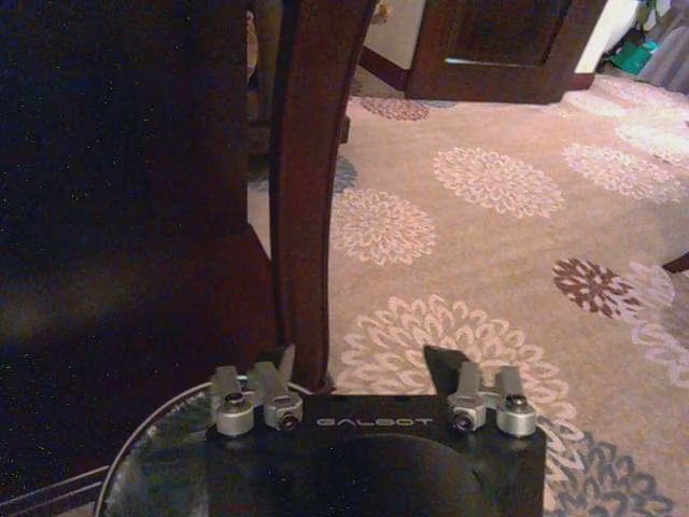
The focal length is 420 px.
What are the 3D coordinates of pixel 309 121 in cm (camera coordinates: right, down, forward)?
(-3.0, -13.8, 41.2)

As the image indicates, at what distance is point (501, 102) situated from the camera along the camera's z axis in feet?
6.526

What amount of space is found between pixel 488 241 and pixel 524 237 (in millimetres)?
123

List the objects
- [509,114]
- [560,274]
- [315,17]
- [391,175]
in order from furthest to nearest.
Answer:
1. [509,114]
2. [391,175]
3. [560,274]
4. [315,17]

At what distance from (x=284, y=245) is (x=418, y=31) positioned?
5.314 feet

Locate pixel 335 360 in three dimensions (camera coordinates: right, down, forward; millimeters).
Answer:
(-8, 178, 763)

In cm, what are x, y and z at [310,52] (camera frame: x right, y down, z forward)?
(-2.5, -18.0, 35.9)

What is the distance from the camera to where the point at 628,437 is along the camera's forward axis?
70.9cm

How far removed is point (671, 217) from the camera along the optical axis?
53.70 inches

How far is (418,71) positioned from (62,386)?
5.678 ft

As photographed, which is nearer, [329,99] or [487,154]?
[329,99]

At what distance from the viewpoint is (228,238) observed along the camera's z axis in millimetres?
874

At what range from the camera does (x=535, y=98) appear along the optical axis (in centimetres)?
204.4

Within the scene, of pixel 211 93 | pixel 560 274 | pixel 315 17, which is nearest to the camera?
pixel 315 17

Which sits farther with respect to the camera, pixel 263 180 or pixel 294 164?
pixel 263 180

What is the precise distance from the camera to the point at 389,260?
0.998 m

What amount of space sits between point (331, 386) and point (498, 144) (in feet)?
4.206

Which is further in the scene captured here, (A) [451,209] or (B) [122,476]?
(A) [451,209]

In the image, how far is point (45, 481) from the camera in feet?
1.714

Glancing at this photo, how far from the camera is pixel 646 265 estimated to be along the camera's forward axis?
44.19 inches

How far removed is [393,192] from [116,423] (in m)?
0.911

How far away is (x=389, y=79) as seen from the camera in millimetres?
1977

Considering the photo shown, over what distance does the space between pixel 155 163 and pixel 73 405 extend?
0.389 m
